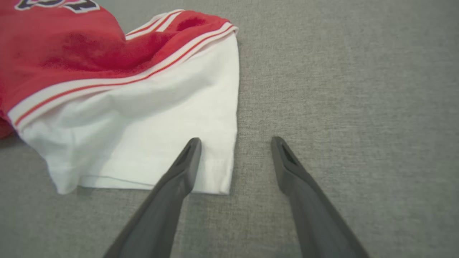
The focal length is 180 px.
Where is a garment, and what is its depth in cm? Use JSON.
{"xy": [112, 94], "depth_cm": 10.8}
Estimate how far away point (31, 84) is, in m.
0.10
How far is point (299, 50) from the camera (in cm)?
13.1
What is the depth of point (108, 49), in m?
0.12
